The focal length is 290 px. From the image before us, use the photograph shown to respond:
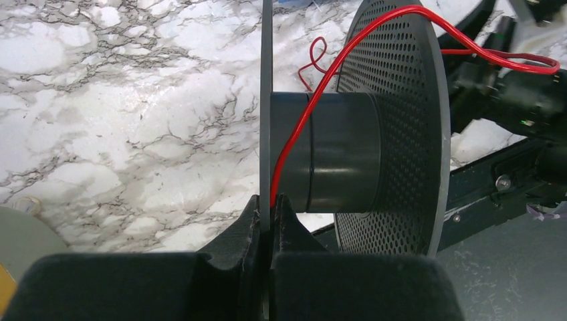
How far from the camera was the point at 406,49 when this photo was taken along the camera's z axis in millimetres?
138

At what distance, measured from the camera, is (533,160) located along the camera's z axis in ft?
1.579

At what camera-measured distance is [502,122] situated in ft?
0.848

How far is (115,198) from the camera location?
1.230ft

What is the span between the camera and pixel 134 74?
0.348m

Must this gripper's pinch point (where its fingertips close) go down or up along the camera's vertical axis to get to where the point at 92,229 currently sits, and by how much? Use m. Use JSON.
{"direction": "down", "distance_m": 0.068}

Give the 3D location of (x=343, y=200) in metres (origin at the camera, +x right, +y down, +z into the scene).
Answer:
(0.034, 0.022, 0.173)

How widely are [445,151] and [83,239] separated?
438 millimetres

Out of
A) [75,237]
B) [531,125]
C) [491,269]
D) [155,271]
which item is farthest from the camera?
[491,269]

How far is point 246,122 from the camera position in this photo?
0.387 m

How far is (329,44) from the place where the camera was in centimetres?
38.6

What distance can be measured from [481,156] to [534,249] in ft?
0.767

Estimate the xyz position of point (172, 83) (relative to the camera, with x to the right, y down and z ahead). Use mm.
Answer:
(-142, -100, 359)

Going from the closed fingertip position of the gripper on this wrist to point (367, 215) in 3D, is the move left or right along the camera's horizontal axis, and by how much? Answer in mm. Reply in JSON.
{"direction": "right", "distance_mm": 57}

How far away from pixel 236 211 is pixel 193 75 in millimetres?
191

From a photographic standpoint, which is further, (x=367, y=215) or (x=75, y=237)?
(x=75, y=237)

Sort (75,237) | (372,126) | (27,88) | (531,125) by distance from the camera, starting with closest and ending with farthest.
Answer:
(372,126)
(531,125)
(27,88)
(75,237)

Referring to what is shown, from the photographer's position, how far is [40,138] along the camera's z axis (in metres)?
0.343

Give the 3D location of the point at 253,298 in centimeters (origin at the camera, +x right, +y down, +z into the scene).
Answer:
(-0.7, 2.9, 6.2)

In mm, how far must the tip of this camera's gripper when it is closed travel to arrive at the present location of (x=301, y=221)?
294

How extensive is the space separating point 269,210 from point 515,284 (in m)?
0.663

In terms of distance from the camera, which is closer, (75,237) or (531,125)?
(531,125)

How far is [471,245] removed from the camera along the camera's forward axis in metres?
0.505

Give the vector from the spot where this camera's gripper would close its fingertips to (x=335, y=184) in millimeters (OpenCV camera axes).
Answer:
(36, -7, 18)

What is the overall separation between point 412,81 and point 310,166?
0.218ft

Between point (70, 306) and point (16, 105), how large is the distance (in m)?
0.426

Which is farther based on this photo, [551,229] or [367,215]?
[551,229]
